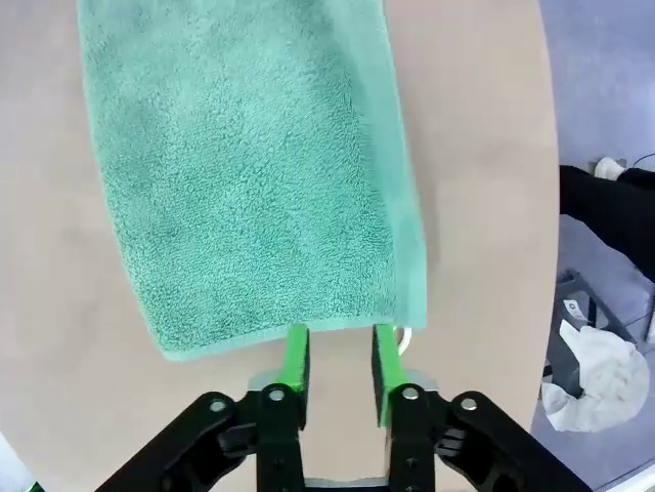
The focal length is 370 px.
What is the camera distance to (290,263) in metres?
0.204

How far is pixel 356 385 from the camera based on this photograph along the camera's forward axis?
0.782 ft

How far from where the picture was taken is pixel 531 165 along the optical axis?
190 mm

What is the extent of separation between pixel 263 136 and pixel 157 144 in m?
0.060

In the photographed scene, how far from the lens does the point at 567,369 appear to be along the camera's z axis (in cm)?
81.8

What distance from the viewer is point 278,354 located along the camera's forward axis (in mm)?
231

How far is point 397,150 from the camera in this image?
18.8 centimetres

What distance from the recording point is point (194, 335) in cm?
20.8

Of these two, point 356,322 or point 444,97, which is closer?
point 444,97

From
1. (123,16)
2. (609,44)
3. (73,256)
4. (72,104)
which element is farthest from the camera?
(609,44)

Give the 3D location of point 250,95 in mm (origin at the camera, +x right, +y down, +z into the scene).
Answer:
(-41, -82, 179)

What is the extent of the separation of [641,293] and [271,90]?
5.690 ft

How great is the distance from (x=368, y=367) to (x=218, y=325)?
100mm

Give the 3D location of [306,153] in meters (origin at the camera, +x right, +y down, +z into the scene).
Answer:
(-0.011, -0.052, 0.187)

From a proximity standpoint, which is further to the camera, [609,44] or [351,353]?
[609,44]

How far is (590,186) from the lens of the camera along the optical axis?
2.532ft

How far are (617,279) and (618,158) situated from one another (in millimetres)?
485

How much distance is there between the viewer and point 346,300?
21.1 centimetres

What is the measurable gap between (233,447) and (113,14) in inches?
8.85

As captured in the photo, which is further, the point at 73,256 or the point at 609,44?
the point at 609,44

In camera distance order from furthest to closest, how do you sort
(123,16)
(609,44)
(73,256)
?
(609,44), (73,256), (123,16)

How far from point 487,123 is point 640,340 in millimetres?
1822

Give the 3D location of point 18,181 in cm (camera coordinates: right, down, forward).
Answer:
(-22.2, -5.1, 19.5)
